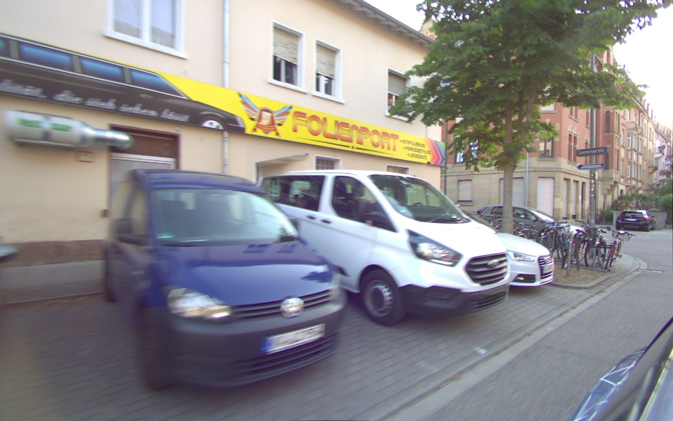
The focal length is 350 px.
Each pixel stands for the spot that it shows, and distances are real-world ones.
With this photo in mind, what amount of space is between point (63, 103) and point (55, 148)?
2.80ft

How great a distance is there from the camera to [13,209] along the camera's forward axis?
6.29 m

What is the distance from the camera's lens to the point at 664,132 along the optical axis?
201 feet

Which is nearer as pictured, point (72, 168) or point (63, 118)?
point (63, 118)

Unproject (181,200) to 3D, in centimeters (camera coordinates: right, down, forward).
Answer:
(-222, -9, 512)

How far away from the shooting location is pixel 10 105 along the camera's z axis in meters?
6.25

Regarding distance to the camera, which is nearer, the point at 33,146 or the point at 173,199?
the point at 173,199

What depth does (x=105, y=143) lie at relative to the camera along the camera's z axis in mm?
7030

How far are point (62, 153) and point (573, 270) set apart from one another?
10.9m

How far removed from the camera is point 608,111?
3469 centimetres

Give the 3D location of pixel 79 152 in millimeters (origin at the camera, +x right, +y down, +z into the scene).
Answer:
(-5021, -1037, 6906)

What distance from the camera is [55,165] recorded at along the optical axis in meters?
6.68

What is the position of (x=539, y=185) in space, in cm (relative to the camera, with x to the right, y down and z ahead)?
(1637, -164, 2749)

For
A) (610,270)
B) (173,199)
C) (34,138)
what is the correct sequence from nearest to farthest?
(173,199) < (34,138) < (610,270)

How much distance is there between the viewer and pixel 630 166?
43547 millimetres

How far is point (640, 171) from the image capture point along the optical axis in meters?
46.6

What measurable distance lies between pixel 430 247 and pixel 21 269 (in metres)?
6.83

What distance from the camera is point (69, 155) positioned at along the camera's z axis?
22.4ft

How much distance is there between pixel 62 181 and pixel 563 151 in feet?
103

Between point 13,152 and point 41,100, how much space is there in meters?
1.05

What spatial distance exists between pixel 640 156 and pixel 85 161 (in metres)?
60.9

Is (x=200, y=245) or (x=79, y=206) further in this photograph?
(x=79, y=206)

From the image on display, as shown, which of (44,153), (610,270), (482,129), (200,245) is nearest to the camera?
(200,245)
